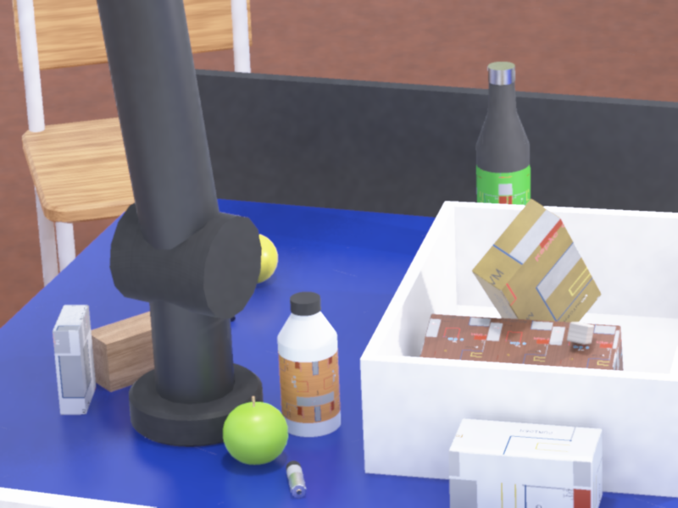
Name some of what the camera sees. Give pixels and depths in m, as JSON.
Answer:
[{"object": "battery", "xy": [296, 479], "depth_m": 2.314}, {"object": "block", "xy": [123, 351], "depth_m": 2.530}]

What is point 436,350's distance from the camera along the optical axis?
7.947 feet

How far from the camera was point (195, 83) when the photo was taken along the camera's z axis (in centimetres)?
230.2

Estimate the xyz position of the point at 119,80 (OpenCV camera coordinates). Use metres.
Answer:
(-0.204, -0.160, 2.277)

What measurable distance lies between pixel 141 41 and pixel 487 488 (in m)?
0.514

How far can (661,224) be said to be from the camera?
2598 mm

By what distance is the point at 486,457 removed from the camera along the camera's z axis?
222.8 centimetres

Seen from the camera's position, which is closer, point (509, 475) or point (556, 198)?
point (509, 475)

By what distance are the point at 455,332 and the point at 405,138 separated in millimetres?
618

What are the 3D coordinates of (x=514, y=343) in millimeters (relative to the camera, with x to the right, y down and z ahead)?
(172, 88, 2417)

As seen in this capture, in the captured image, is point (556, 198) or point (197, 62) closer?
point (556, 198)

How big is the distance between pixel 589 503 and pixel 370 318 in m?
0.518

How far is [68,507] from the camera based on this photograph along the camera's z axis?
2.090 metres

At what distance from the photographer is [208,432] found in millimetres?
2406

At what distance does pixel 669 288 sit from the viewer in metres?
2.624

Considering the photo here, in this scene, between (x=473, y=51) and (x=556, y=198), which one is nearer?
(x=556, y=198)

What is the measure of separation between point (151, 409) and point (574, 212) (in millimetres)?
517

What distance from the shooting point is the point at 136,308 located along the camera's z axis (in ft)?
8.947
